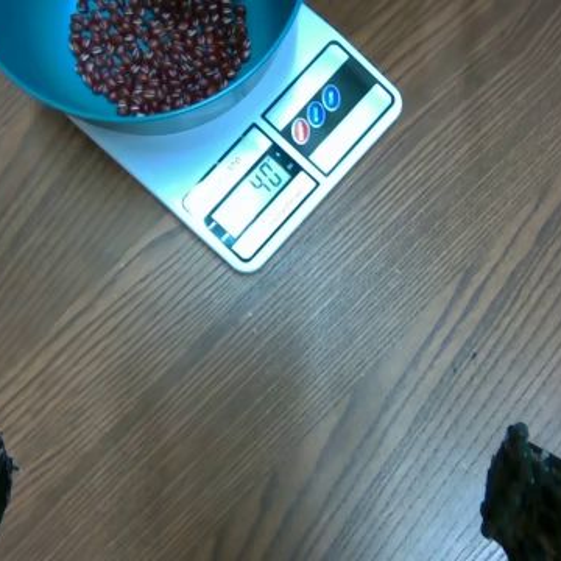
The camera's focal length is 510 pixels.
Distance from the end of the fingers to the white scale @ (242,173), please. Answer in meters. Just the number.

0.238

